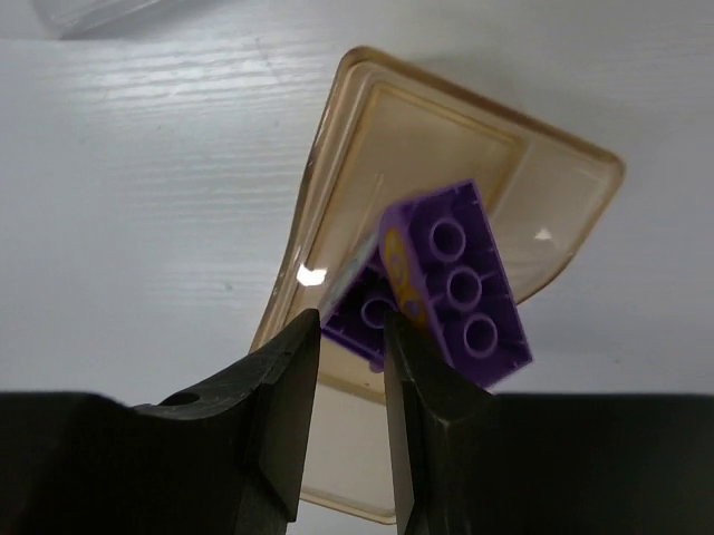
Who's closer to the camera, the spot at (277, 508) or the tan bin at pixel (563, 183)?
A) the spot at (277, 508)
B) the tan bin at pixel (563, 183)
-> A
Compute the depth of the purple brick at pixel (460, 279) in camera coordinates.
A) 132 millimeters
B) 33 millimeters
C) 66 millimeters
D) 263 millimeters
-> A
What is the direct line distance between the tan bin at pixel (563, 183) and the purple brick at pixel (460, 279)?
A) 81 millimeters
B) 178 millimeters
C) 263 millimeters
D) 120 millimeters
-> A
